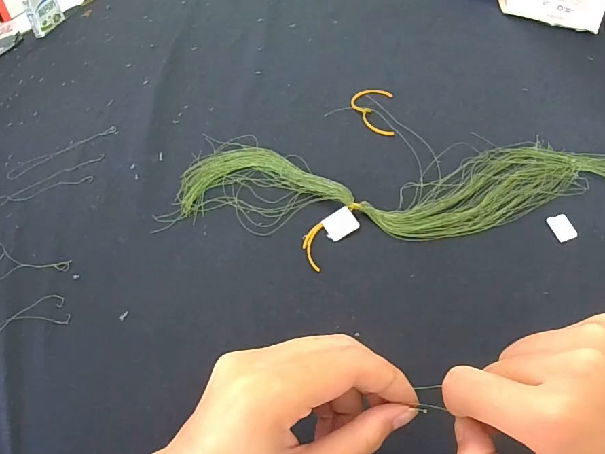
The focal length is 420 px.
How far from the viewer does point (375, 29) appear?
43.2 centimetres

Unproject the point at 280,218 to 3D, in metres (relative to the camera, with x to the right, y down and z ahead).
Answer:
(-0.015, -0.006, 0.287)

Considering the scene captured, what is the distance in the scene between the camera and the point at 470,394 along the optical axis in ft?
0.42

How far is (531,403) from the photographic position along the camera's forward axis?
10.7 centimetres

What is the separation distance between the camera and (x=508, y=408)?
0.372 feet

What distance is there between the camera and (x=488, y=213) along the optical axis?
0.27 m

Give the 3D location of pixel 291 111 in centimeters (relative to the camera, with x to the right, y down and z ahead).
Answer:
(-1.3, -10.1, 35.8)

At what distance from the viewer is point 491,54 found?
388 mm

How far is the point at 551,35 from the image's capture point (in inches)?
16.39

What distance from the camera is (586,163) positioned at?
0.942 feet

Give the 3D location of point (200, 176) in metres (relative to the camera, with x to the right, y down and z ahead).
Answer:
(-0.081, -0.041, 0.321)

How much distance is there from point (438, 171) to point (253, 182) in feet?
0.45

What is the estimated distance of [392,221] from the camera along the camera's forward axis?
0.27 metres

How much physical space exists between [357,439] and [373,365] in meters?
0.03

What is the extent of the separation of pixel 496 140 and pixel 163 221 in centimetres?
26.7

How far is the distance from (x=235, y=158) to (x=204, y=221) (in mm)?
61

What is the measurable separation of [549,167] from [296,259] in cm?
20.9
